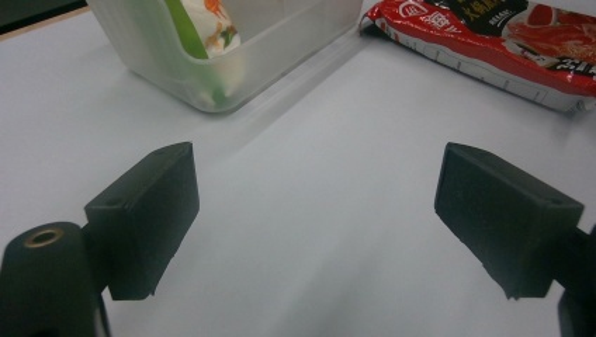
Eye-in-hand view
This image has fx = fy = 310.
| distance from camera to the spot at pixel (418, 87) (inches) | 10.3 |
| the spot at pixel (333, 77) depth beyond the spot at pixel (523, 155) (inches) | 2.4 |
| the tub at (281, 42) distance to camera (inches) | 9.2 |
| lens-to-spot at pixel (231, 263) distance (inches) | 6.2 |
